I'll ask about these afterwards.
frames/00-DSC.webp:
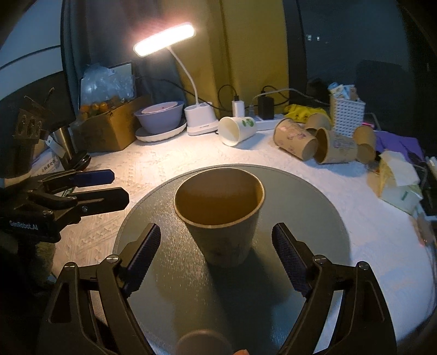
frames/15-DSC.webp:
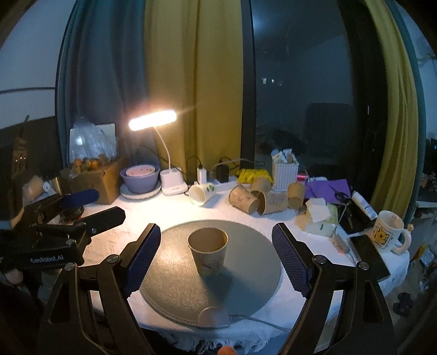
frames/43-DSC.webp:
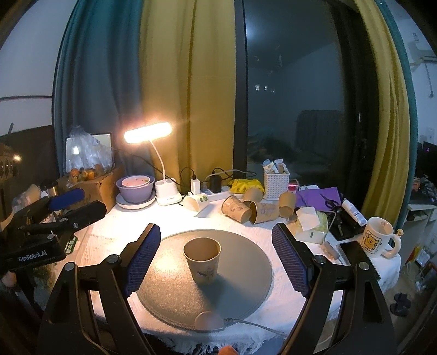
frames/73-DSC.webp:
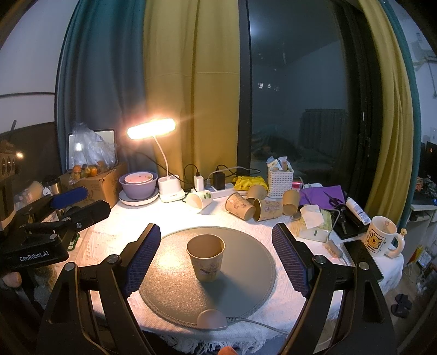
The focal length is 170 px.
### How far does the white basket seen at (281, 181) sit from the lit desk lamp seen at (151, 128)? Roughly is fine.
513 mm.

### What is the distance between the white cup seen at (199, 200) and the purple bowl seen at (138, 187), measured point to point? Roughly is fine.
238 mm.

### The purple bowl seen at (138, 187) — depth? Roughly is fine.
575 mm.

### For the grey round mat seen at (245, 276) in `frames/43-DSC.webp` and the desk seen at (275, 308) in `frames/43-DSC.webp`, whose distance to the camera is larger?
The grey round mat.

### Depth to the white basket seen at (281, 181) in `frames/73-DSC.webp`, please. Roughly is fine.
634 mm.

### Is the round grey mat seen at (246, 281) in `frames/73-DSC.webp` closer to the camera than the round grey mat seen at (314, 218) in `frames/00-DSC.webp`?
No.

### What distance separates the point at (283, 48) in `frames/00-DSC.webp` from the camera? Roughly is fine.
344 mm.

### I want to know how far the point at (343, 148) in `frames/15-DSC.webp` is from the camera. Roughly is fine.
879 mm.

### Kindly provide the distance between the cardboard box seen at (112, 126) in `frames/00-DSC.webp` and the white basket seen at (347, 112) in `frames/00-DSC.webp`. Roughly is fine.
665 mm.

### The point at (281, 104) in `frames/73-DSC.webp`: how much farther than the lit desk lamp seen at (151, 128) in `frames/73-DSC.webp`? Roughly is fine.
236 mm.

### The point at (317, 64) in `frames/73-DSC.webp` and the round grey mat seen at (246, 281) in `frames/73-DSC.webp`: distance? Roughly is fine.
1090 mm.

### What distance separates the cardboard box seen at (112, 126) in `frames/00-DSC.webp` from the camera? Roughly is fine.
405 mm.

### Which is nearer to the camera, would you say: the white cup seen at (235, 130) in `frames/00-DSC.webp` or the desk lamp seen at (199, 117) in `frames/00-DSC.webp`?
The white cup.

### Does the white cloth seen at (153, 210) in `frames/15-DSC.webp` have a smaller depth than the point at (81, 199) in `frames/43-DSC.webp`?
No.

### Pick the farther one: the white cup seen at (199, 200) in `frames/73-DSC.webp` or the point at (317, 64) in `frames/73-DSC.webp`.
The point at (317, 64) in `frames/73-DSC.webp`.

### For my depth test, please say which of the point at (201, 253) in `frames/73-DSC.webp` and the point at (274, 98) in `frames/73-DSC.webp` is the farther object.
The point at (274, 98) in `frames/73-DSC.webp`.

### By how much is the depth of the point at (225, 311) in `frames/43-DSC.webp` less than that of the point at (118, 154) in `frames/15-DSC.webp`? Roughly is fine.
401 mm.

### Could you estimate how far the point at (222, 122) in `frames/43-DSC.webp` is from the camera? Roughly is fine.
627 mm.

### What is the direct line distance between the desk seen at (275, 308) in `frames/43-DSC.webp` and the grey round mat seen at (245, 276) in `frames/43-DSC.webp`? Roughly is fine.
105 mm.

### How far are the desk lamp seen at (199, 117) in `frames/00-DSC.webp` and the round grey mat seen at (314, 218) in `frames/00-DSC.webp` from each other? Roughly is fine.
434 mm.

